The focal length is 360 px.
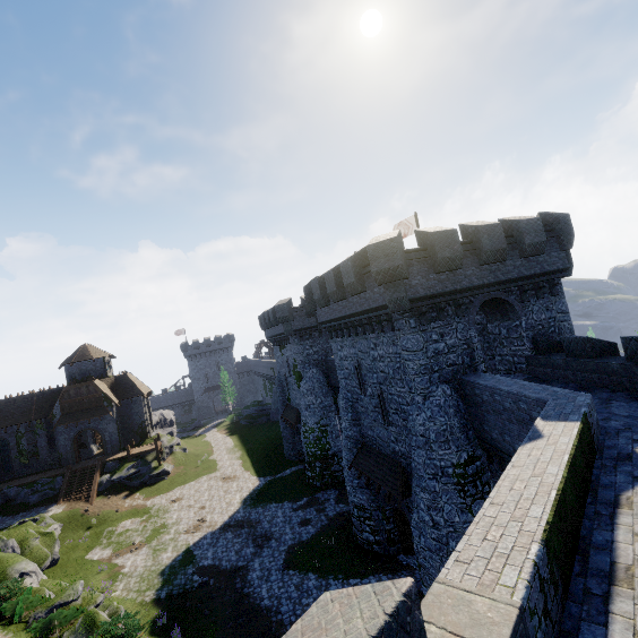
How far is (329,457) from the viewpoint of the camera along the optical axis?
3351 cm

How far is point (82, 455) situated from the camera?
48280 millimetres

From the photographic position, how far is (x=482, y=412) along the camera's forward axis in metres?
15.3

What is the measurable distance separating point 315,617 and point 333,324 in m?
19.5

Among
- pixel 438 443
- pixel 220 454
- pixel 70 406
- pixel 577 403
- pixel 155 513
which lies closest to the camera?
pixel 577 403

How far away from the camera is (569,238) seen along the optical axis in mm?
18727

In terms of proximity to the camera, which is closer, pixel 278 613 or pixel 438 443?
pixel 438 443

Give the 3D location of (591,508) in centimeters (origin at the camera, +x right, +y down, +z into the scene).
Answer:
(516, 359, 721)

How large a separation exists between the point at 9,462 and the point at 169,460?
18.2 meters

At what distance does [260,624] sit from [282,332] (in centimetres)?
2220

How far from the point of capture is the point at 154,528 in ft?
99.8

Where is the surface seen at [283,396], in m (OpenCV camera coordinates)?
(-4.21, 9.01, 42.36)

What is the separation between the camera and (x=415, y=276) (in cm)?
1603

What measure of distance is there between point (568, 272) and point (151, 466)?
43.5 meters

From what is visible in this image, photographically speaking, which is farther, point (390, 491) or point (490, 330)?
point (490, 330)

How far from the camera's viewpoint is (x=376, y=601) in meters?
3.28

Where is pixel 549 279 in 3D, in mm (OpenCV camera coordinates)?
(11883, -2037, 19153)

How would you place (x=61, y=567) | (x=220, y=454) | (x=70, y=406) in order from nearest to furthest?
(x=61, y=567), (x=70, y=406), (x=220, y=454)

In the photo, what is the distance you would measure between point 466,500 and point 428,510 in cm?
173

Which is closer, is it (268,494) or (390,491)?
(390,491)

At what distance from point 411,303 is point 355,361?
6.75 m

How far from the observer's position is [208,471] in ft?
139

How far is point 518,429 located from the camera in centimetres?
1289
